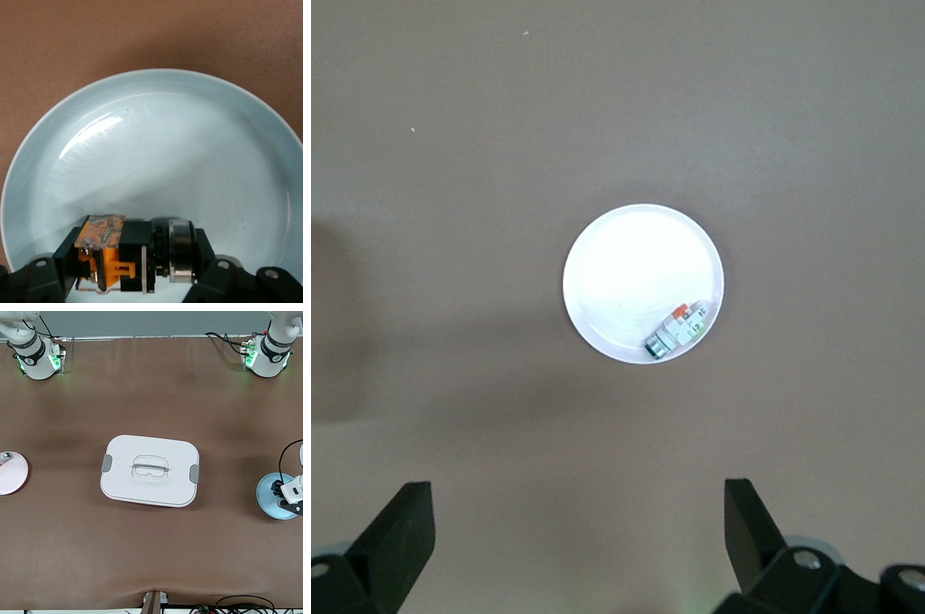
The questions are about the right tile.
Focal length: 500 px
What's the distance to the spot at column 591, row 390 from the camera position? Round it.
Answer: Roughly 61 cm.
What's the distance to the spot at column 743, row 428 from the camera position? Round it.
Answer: Roughly 62 cm.
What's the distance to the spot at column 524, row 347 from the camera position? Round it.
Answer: Roughly 60 cm.
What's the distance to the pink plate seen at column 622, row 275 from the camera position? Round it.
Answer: Roughly 58 cm.
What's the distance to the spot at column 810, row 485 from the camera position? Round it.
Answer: Roughly 63 cm.
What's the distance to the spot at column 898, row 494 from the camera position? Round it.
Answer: Roughly 63 cm.
